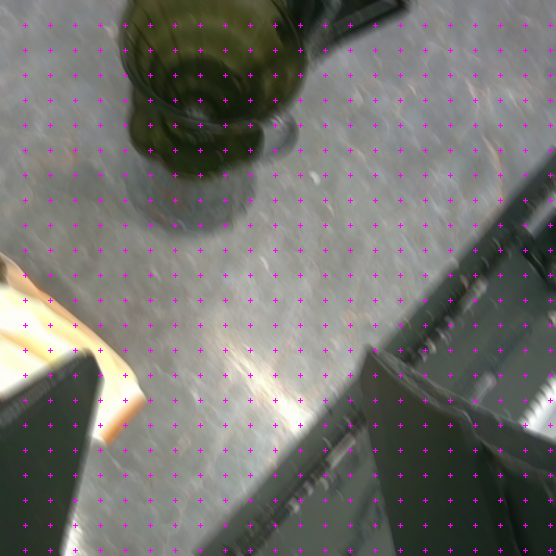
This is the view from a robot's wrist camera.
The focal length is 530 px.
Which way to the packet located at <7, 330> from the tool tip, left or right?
left
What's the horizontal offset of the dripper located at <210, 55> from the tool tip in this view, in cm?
left: 1.3cm
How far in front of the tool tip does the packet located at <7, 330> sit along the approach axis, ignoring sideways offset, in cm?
9.1cm
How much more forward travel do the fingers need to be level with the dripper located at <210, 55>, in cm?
26.9cm
